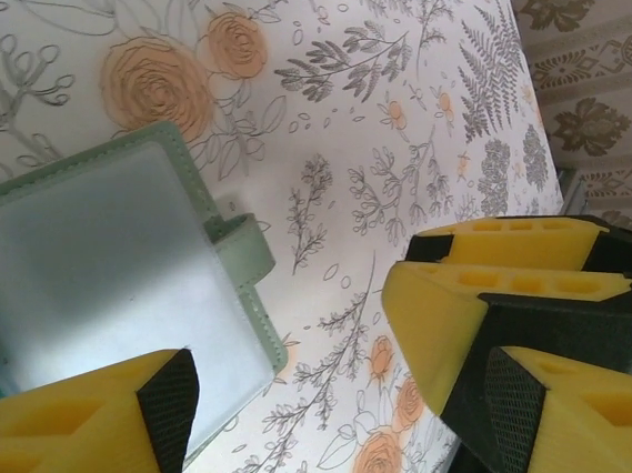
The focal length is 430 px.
I need the distance from the fingertips to the small sage-green bifold card holder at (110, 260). Measure in centimeters.
7.8 cm in a straight line.

